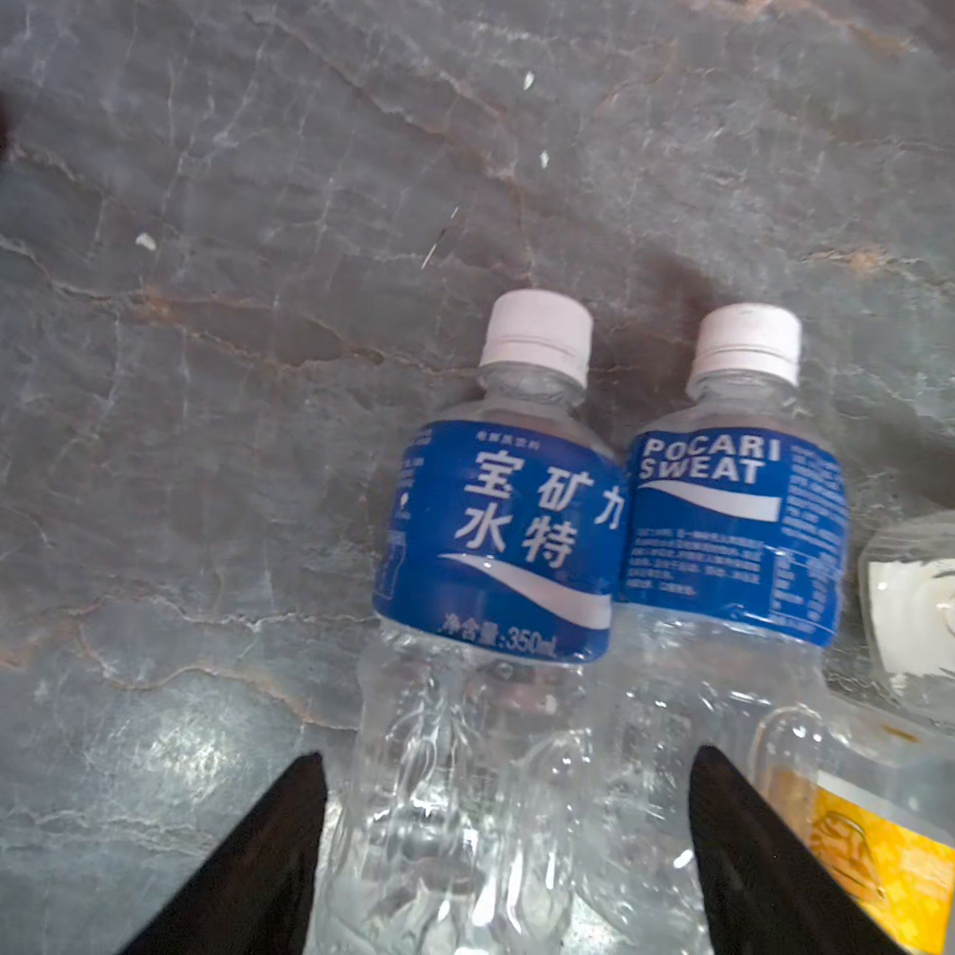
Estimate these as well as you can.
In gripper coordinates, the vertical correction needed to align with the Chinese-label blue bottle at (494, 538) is 2.2 centimeters up.
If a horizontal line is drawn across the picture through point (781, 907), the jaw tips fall above it.
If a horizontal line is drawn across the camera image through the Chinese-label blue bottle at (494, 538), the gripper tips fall below it.
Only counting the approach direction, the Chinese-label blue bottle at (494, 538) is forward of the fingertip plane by 4.0 centimeters.
